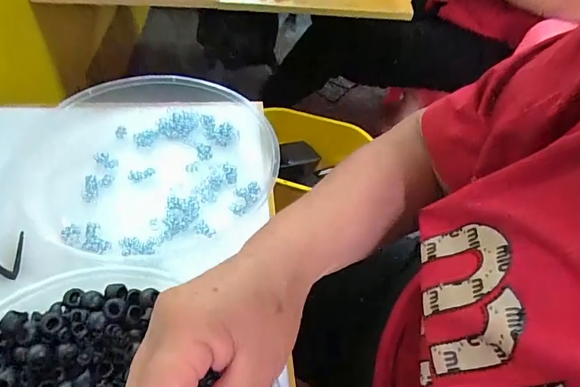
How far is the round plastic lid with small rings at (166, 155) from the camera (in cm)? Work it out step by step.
Edge pixels: (65, 176), (274, 174)
Actual size ≈ 20.5 cm
Size in pixels = √((274 − 65)² + (176 − 174)²) = 209 px
Focal length ≈ 430 px
Distance = focal length × actual size ÷ size in pixels = 430 × 20.5 ÷ 209 = 42.2 cm
